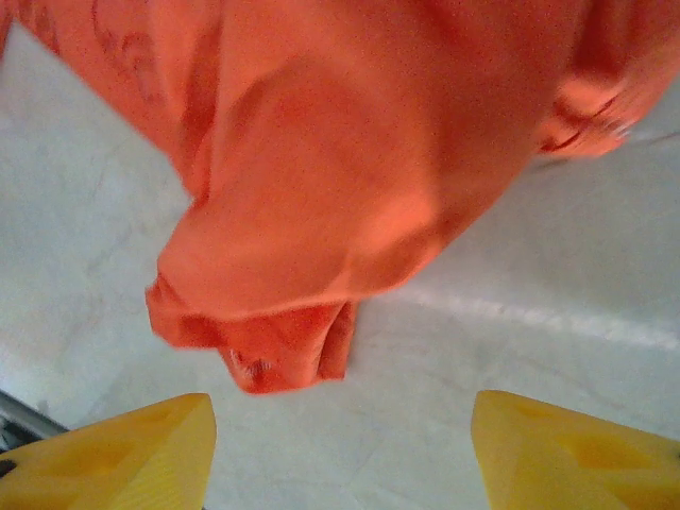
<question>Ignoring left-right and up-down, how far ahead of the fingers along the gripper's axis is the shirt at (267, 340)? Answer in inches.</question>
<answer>2.4</answer>
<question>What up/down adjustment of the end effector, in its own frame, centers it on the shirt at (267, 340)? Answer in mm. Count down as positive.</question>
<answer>27</answer>
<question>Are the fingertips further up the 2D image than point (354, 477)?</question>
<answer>yes</answer>
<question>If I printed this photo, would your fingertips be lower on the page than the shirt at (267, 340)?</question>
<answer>yes</answer>
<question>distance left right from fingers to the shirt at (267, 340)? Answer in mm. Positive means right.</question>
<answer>-28</answer>
